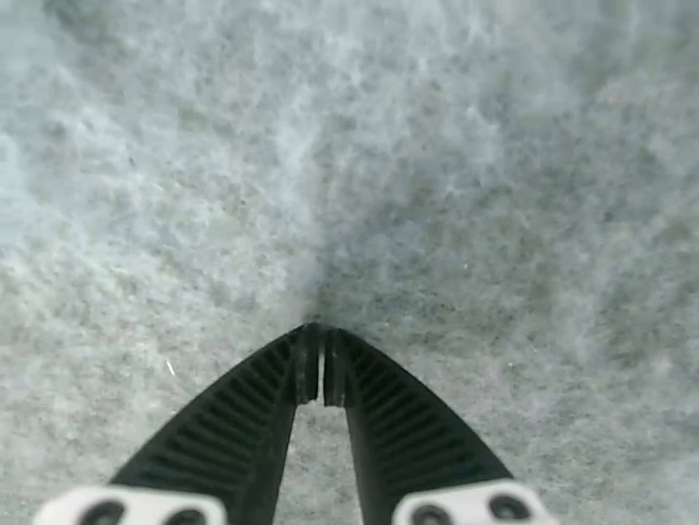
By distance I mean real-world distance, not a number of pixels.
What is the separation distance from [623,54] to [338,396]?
0.09m

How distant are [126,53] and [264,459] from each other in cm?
7.7

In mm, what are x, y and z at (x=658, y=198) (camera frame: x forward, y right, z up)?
(96, 58, 13)

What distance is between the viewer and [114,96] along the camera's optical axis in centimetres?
9.3

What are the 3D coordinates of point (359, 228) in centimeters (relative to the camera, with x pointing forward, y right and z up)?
(10.4, 0.0, 0.7)

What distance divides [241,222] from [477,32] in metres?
0.06

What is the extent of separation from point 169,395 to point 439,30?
0.365 ft

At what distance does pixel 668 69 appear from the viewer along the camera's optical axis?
8.4 cm

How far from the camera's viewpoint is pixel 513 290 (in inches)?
4.30

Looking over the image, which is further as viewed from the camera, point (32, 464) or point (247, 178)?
point (32, 464)

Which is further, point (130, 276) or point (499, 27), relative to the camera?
point (130, 276)

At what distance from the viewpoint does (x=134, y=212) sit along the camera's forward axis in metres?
0.11

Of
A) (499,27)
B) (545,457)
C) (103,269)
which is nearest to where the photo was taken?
(499,27)

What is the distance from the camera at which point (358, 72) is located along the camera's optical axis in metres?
0.09

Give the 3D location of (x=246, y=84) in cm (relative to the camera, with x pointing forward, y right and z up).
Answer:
(9.1, -2.1, 3.3)

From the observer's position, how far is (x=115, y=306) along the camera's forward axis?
0.391ft

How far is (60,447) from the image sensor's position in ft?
0.48

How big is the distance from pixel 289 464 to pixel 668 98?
128 millimetres

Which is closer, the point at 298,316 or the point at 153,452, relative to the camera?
the point at 153,452

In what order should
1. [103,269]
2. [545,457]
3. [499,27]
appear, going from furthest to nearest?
[545,457] > [103,269] > [499,27]

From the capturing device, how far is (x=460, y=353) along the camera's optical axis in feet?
0.39

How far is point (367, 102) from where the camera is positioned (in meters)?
0.09

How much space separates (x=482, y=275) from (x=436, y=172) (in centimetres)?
2.6
